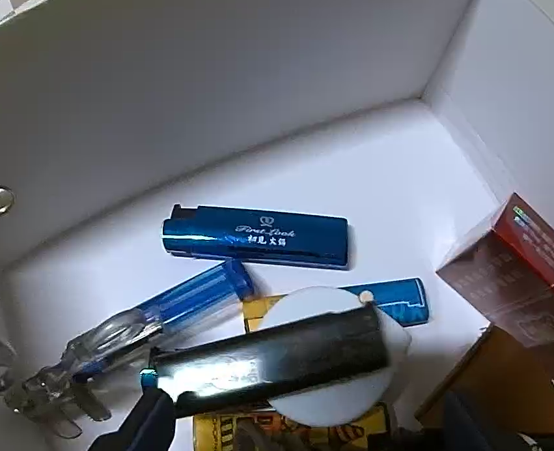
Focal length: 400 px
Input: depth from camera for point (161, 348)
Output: ~15.5cm
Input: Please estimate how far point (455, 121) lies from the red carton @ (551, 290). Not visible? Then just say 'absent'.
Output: ~11.6cm
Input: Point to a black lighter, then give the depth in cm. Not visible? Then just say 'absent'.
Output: (271, 359), 12.7cm
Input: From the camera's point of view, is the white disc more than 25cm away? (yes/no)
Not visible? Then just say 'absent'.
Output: no
